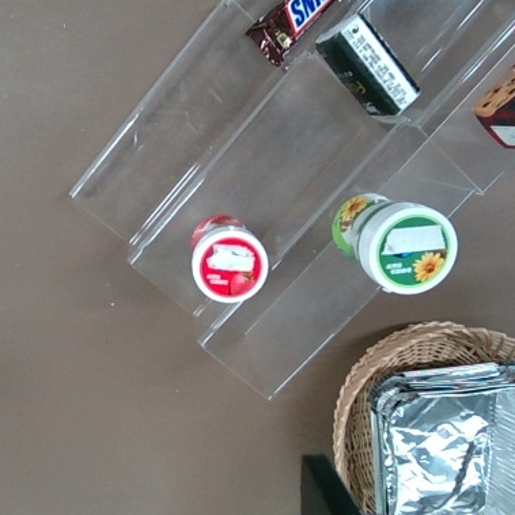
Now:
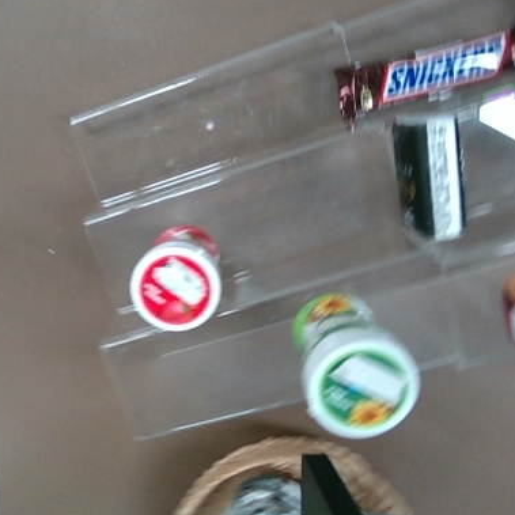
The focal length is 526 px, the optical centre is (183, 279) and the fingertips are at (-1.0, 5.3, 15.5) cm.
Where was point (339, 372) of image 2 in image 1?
[387, 249]
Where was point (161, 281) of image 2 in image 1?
[216, 267]
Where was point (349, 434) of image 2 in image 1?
[425, 287]
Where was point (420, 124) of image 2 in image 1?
[335, 33]
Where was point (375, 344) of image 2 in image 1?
[401, 213]
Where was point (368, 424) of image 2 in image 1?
[434, 272]
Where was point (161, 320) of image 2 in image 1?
[234, 296]
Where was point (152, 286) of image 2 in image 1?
[212, 274]
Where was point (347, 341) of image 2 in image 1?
[379, 224]
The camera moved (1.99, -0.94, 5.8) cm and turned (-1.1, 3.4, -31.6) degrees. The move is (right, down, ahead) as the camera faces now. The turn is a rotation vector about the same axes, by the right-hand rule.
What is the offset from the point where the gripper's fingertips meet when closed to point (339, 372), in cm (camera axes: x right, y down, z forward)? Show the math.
Same point in image 1: (387, 249)
Lens distortion: small
With the camera's turn undone = (387, 249) rotated by (1.1, -3.4, 31.6) degrees = (342, 341)
Shift in y = 341 − 372 = -31 px
Pixels from centre = 341 − 279 = 62 px
Depth = (focal length × move down − pixels from centre × move ahead) ÷ shift = (526 × (-0.94) − 62 × 5.8) ÷ (-31) = (-494.44 − 359.6) ÷ (-31) = -854.04 ÷ (-31) = 27.5 cm
Right of the camera = (x − centre x) × depth ÷ focal length = (339 − 183) × 27.5 ÷ 526 = 8.2 cm
Down from the camera = (y − centre y) × depth ÷ focal length = (372 − 279) × 27.5 ÷ 526 = 4.9 cm
Offset = (right, down, depth) − fingertips = (8.2, 4.9, 27.5) − (-1.0, 5.3, 15.5) = (9.2, -0.4, 12.0) cm
Would closing now pinch that exact spot? no
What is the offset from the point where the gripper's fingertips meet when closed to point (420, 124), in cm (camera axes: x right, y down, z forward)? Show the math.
Same point in image 1: (335, 33)
Lens distortion: small
With the camera's turn undone = (335, 33) rotated by (1.1, -3.4, 31.6) degrees = (411, 133)
Shift in x = 411 − 420 = -9 px, too small to triangulate
Estimated depth ≈ 31.8 cm
Right of the camera ≈ 14.5 cm
Down from the camera ≈ -9.5 cm
Offset = (right, down, depth) − fingertips = (14.5, -9.5, 31.8) − (-1.0, 5.3, 15.5) = (15.5, -14.8, 16.3) cm
Would closing now pinch that exact spot? no
